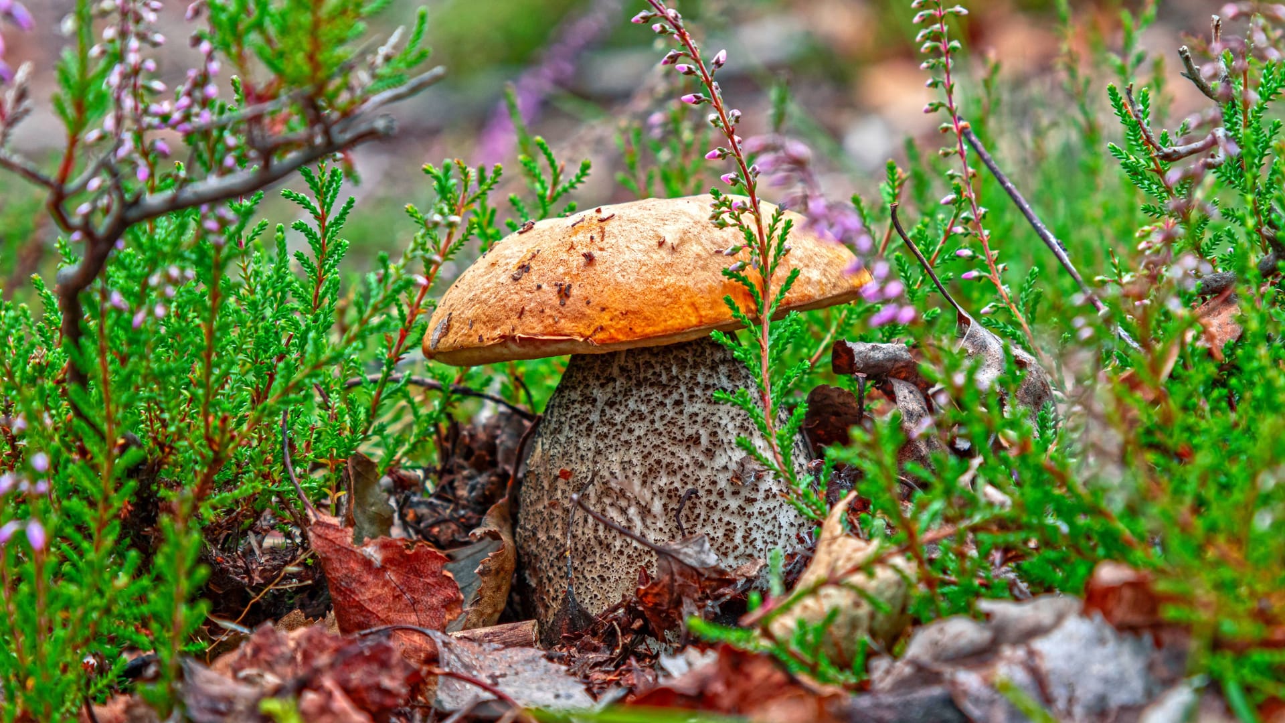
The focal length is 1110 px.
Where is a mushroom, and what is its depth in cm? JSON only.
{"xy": [632, 389], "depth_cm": 27.5}
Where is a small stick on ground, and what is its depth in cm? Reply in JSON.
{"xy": [1041, 230], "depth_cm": 25.0}
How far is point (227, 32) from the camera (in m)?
0.182
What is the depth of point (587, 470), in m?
0.272
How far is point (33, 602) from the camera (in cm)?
18.6
